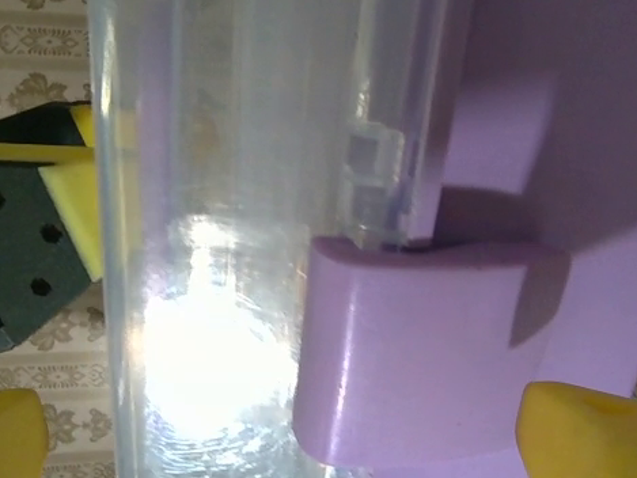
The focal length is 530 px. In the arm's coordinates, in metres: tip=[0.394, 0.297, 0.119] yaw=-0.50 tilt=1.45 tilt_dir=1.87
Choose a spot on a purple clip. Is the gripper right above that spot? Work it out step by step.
Purple clip: at (408, 346)
Spot straight below the gripper: (381, 408)
Error right in the picture: about 0.005 m
Error up in the picture: about 0.010 m
Picture right, in the arm's axes = (cos(yaw), sin(yaw)) = (cos(-0.50), sin(-0.50)) = (0.878, -0.479)
Picture up, in the arm's axes = (-sin(yaw), cos(yaw)) = (0.479, 0.878)
Move = error right * picture right + error up * picture up = 0.005 * (0.878, -0.479) + 0.010 * (0.479, 0.878) = (0.009, 0.006) m
New position = tip + move = (0.394, 0.297) + (0.009, 0.006) = (0.403, 0.303) m
Length of the move = sqrt(0.009^2 + 0.006^2) = 0.011 m
Lined up (within 0.02 m)? 0.011 < 0.02, so yes
